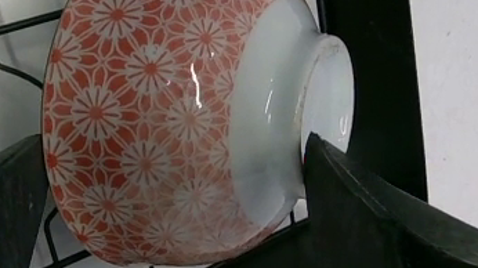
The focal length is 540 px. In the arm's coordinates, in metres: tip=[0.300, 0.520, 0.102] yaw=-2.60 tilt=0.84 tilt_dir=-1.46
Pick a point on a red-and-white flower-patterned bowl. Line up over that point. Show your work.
Red-and-white flower-patterned bowl: pixel (169, 100)
Spot straight below the gripper: (173, 149)
Error right in the image ≈ -0.007 m
Error up in the image ≈ 0.017 m
Image right, in the arm's axes = (cos(yaw), sin(yaw)) = (cos(-2.60), sin(-2.60)) = (-0.857, -0.516)
Image up, in the arm's axes = (-sin(yaw), cos(yaw)) = (0.516, -0.857)
Move = error right × image right + error up × image up = -0.007 × (-0.857, -0.516) + 0.017 × (0.516, -0.857) = (0.015, -0.011) m
New position = tip + move = (0.300, 0.520) + (0.015, -0.011) = (0.315, 0.509) m
Distance to move = √(0.015² + (-0.011)²) = 0.019 m
Already lined up (within 0.02 m)? 0.019 < 0.02, so yes
